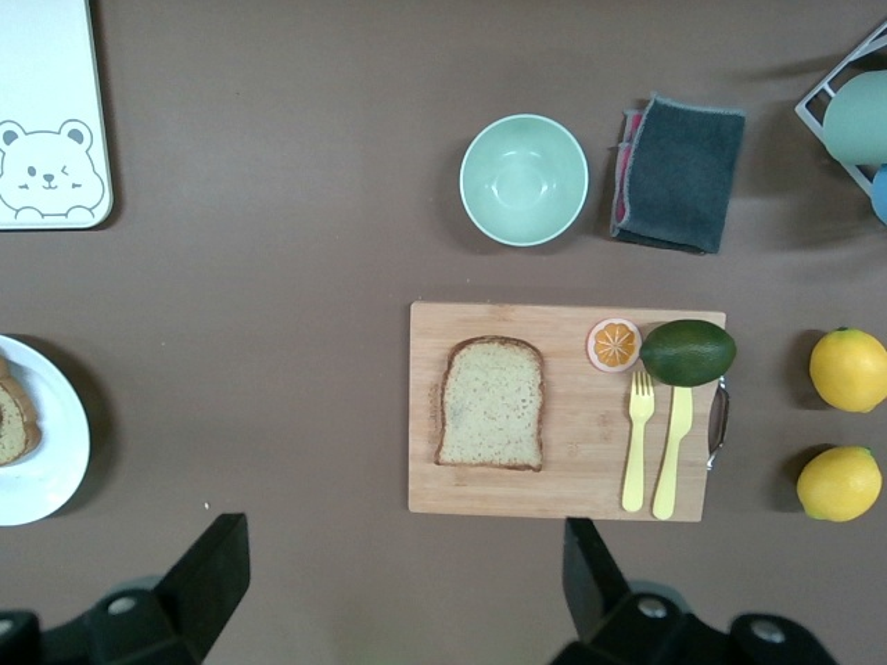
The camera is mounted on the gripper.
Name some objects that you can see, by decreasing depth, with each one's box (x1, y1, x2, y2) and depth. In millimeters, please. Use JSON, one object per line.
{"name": "white plate", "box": [0, 335, 90, 526], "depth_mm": 613}
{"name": "wooden cutting board", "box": [409, 302, 726, 521], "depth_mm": 585}
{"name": "bread slice", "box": [435, 337, 545, 471], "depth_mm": 581}
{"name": "yellow knife", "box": [653, 387, 693, 520], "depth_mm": 575}
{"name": "white bear tray", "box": [0, 0, 112, 230], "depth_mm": 568}
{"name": "yellow fork", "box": [622, 371, 654, 513], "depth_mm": 567}
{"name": "bread slice", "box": [0, 357, 42, 466], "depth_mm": 564}
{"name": "orange slice", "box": [586, 317, 642, 373], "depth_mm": 563}
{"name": "mint green bowl", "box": [460, 114, 589, 247], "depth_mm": 541}
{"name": "yellow lemon", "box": [797, 446, 883, 522], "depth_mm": 540}
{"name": "dark teal folded cloth", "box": [611, 96, 746, 254], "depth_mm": 530}
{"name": "white dish rack", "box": [796, 22, 887, 198], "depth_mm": 530}
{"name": "yellow lemon", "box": [809, 328, 887, 413], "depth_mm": 524}
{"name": "green avocado", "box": [640, 319, 736, 387], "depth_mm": 506}

